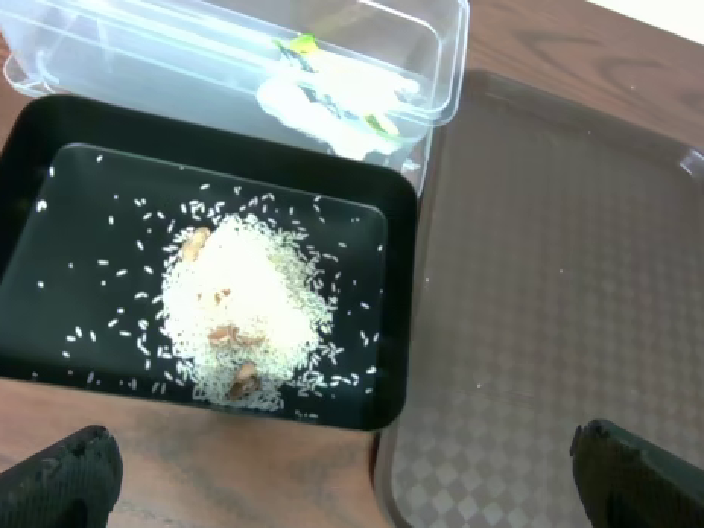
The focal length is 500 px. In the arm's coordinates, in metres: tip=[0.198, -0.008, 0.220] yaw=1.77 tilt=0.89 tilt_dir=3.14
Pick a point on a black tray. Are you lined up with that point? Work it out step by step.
Black tray: pixel (98, 157)
Where the gripper would land, going straight down: (249, 476)
Gap right in the image ≈ -0.127 m
Gap up in the image ≈ 0.212 m
Image right, in the arm's axes = (cos(yaw), sin(yaw)) = (cos(1.77), sin(1.77)) = (-0.198, 0.980)
Image up, in the arm's axes = (-sin(yaw), cos(yaw)) = (-0.980, -0.198)
Move = gap right × image right + gap up × image up = -0.127 × (-0.198, 0.980) + 0.212 × (-0.980, -0.198) = (-0.183, -0.166) m
New position = tip + move = (0.198, -0.008) + (-0.183, -0.166) = (0.015, -0.174) m
Length of the move = √((-0.183)² + (-0.166)²) = 0.247 m
Lined up (within 0.02 m)? 0.247 ≥ 0.02, so no
